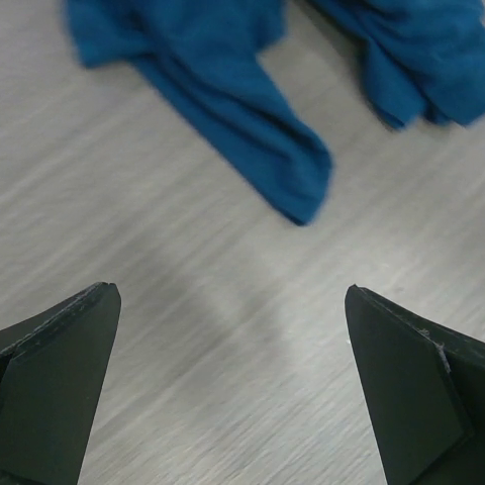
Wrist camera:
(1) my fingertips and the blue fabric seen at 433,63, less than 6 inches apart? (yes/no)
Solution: No
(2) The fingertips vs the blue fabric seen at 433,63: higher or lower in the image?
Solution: Lower
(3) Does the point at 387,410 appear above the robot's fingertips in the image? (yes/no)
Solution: No
